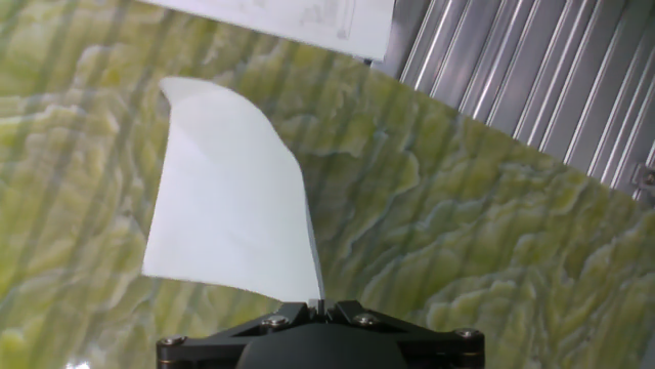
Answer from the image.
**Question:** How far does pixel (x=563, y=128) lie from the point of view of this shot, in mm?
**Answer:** 566

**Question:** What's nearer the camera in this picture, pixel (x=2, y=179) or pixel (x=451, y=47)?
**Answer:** pixel (x=2, y=179)

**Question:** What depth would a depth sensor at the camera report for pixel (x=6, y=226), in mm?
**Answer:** 427

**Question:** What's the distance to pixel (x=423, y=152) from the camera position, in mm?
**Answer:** 522

